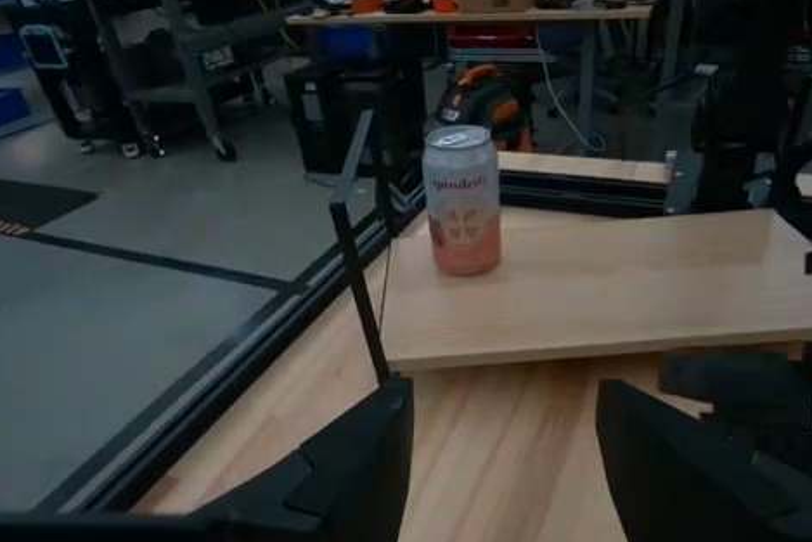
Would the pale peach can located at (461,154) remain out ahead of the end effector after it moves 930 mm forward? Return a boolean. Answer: False
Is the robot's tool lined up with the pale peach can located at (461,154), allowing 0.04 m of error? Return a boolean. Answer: True
